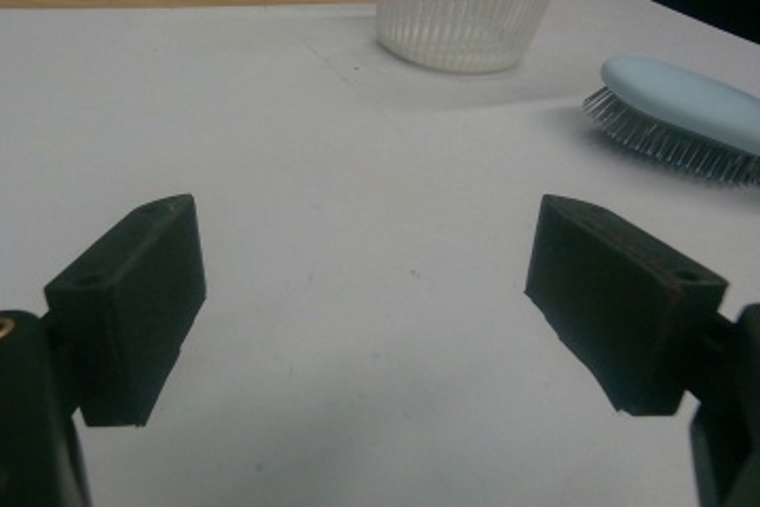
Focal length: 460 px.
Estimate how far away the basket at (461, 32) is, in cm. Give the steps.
Actual size: about 11.8 cm
Edges: (376, 36), (533, 36)
Apparent size = 533 - 376 = 157 px
Depth = focal length * actual size / apparent size = 460 * 11.8 / 157 = 34.6 cm
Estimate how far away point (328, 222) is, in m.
0.198
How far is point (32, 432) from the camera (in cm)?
5.1
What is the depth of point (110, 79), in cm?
26.4
